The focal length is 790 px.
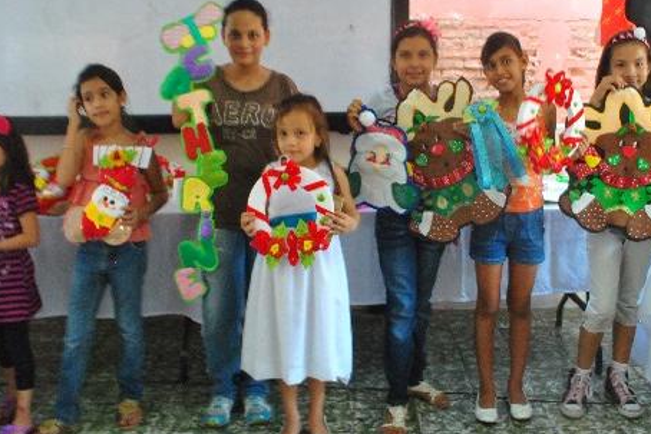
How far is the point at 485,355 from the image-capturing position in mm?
2845

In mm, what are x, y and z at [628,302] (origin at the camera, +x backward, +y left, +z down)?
(-2850, -1109, 315)

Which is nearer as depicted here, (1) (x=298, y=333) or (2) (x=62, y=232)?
(1) (x=298, y=333)

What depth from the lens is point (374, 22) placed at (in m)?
3.94

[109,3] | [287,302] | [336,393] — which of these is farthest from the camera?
[109,3]

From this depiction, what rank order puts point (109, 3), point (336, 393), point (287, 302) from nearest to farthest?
point (287, 302) < point (336, 393) < point (109, 3)

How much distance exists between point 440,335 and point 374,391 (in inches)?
29.0

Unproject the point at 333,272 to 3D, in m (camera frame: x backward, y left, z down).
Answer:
(-2.55, -0.03, 0.18)

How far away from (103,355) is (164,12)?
1677mm

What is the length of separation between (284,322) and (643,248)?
131 cm

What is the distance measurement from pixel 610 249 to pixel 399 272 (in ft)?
2.52

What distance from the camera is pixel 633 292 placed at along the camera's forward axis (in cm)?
284

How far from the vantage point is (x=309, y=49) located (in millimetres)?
3963

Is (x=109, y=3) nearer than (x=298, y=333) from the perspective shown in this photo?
No

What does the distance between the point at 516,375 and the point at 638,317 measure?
0.50m

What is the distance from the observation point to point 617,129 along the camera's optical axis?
2.66m

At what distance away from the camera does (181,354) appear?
3.31 metres

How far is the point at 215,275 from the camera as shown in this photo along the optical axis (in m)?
2.81

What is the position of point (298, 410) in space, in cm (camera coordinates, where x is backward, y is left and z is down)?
(-297, 10, 73)

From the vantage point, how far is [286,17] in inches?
155

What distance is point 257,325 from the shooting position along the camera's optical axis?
2554 millimetres

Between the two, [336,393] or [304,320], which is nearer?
[304,320]

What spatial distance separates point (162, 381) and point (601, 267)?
5.96 feet
